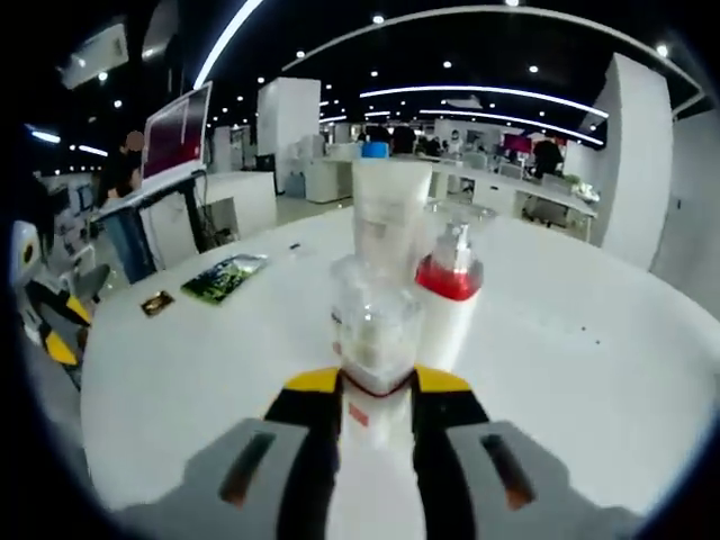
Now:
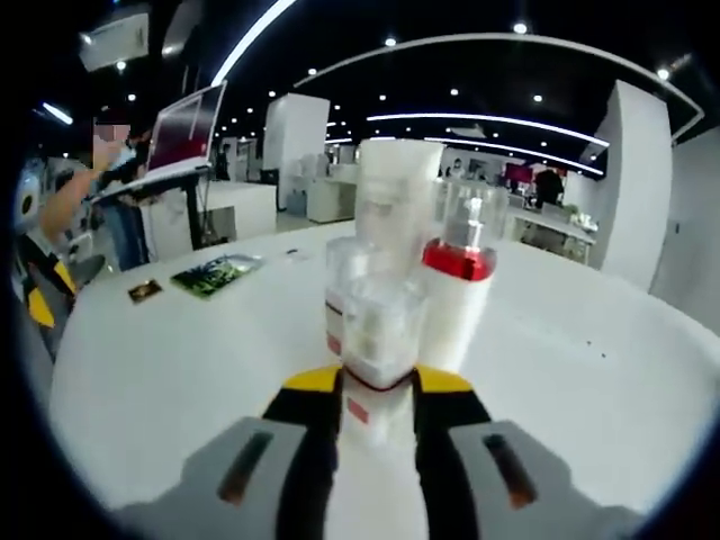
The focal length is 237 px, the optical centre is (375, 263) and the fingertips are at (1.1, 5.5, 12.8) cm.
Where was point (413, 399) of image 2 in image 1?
[411, 399]
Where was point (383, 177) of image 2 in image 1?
[377, 199]
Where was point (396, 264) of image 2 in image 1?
[393, 275]
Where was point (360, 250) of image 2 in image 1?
[358, 271]
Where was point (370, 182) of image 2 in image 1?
[365, 203]
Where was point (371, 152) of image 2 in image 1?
[369, 175]
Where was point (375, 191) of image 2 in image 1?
[370, 212]
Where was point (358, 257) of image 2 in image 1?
[356, 278]
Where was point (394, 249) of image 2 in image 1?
[389, 265]
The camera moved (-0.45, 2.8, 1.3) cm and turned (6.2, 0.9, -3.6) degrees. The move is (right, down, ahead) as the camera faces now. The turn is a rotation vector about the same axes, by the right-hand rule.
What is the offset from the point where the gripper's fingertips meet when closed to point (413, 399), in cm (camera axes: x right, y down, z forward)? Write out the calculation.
In image 1: (411, 399)
Lens distortion: too large to triangulate
Depth: about 9.5 cm
Right of the camera: about 1.7 cm
Down from the camera: about 6.3 cm
From the fingertips = (right, down, depth) - fingertips = (1.7, 6.3, 9.5) - (1.1, 5.5, 12.8) = (0.6, 0.8, -3.3) cm
Is that point where the fingertips would close? maybe
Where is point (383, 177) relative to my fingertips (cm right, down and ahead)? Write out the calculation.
In image 1: (377, 199)
Lens distortion: small
Without the rotation = (377, 199) rotated by (-6.2, -0.9, 3.6) degrees = (376, 226)
Shift in y = 226 - 177 = 49 px
Pixels from centre = 226 - 263 = -37 px
Depth = (focal length * move down - pixels from centre * move ahead) / shift = (237 * 2.8 - (-37) * 1.3) / 49 = (663.6 - (-48.1)) / 49 = 711.7 / 49 = 14.5 cm
Right of the camera: about 0.5 cm
Down from the camera: about -5.6 cm
From the fingertips = (right, down, depth) - fingertips = (0.5, -5.6, 14.5) - (1.1, 5.5, 12.8) = (-0.6, -11.1, 1.7) cm
Is that point where the fingertips would close? no
